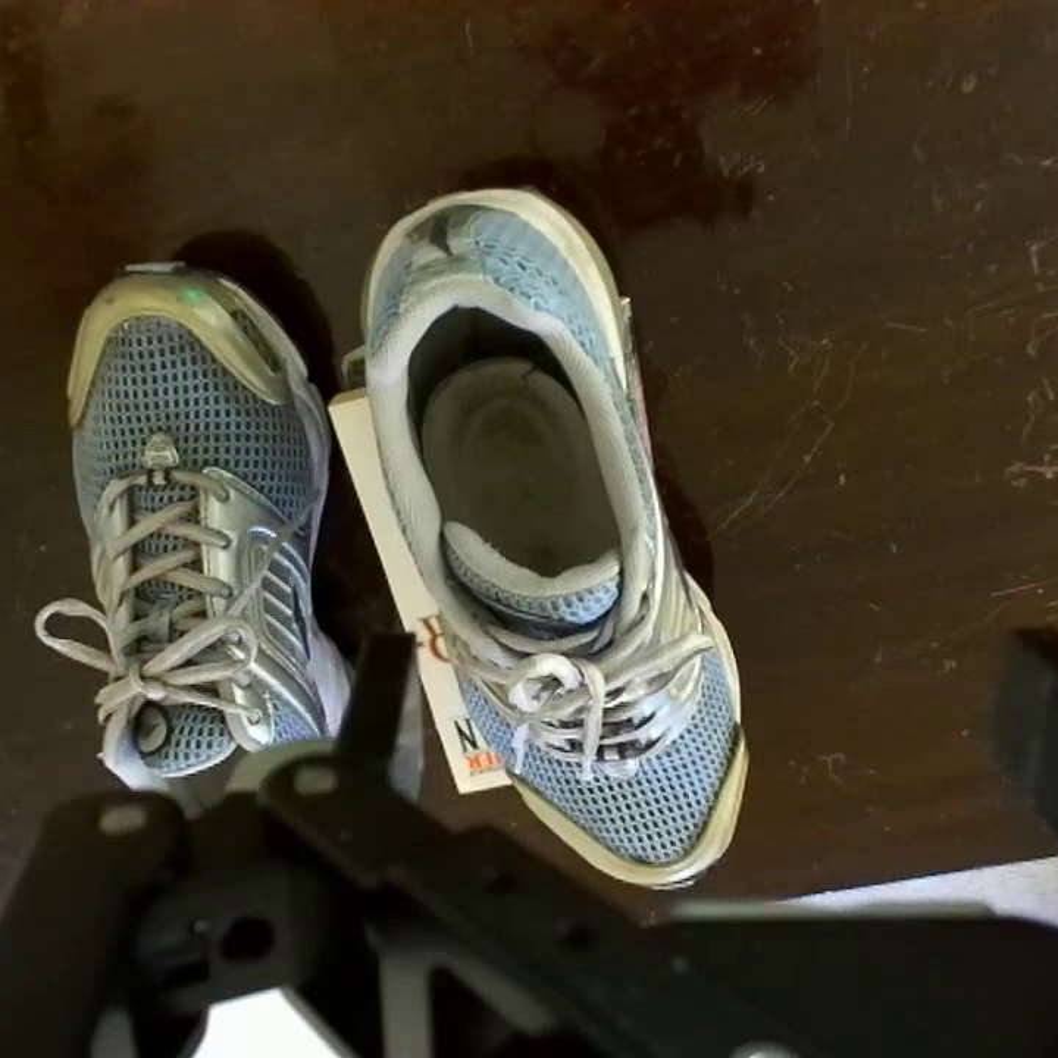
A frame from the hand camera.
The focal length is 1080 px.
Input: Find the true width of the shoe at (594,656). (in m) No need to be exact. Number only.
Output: 0.07
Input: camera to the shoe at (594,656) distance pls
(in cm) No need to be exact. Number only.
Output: 32
